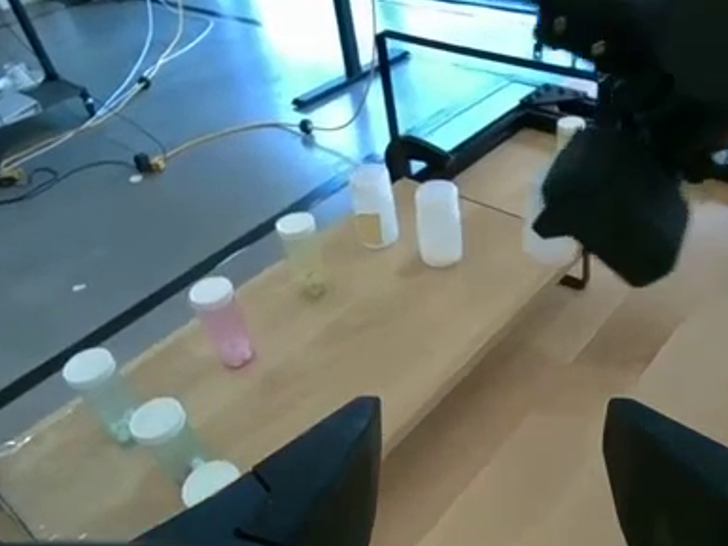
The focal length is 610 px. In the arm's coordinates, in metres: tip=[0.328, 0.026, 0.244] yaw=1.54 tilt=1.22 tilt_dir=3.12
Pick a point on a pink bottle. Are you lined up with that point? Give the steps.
Pink bottle: pixel (210, 295)
Going straight down, the gripper lands: below the image
Offset right in the image ≈ -0.154 m
Offset up in the image ≈ 0.232 m
Image right, in the arm's axes = (cos(yaw), sin(yaw)) = (cos(1.54), sin(1.54)) = (0.031, 1.000)
Image up, in the arm's axes = (-sin(yaw), cos(yaw)) = (-1.000, 0.031)
Move = offset right × image right + offset up × image up = -0.154 × (0.031, 1.000) + 0.232 × (-1.000, 0.031) = (-0.237, -0.147) m
Target = tip + move = (0.328, 0.026) + (-0.237, -0.147) = (0.091, -0.121) m
Length of the move = √((-0.237)² + (-0.147)²) = 0.279 m
Lined up (within 0.02 m)? 0.279 ≥ 0.02, so no
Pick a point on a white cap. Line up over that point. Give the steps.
White cap: pixel (87, 371)
Going straight down, the gripper lands: below the image
Offset right in the image ≈ -0.208 m
Offset up in the image ≈ 0.172 m
Image right, in the arm's axes = (cos(yaw), sin(yaw)) = (cos(1.54), sin(1.54)) = (0.031, 1.000)
Image up, in the arm's axes = (-sin(yaw), cos(yaw)) = (-1.000, 0.031)
Move = offset right × image right + offset up × image up = -0.208 × (0.031, 1.000) + 0.172 × (-1.000, 0.031) = (-0.178, -0.203) m
Target = tip + move = (0.328, 0.026) + (-0.178, -0.203) = (0.150, -0.177) m
Length of the move = √((-0.178)² + (-0.203)²) = 0.270 m
Already lined up (within 0.02 m)? 0.270 ≥ 0.02, so no
